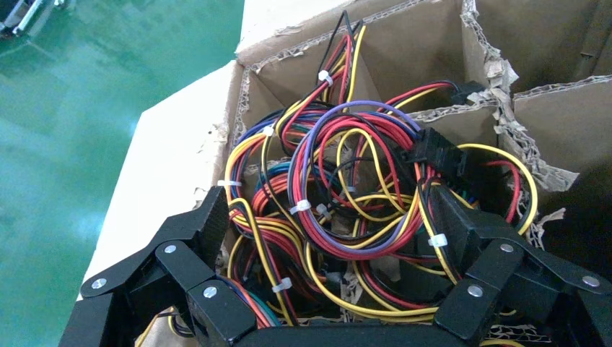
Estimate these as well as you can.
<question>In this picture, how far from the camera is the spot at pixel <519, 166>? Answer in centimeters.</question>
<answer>13.4 cm.</answer>
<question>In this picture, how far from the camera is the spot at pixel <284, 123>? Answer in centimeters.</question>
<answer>18.2 cm.</answer>
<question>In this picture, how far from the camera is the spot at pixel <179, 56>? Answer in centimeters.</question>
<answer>207.6 cm.</answer>
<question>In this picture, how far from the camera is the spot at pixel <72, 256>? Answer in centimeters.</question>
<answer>177.3 cm.</answer>
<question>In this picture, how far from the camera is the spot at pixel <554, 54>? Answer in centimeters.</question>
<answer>22.5 cm.</answer>
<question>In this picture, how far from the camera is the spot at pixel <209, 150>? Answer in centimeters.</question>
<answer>22.0 cm.</answer>
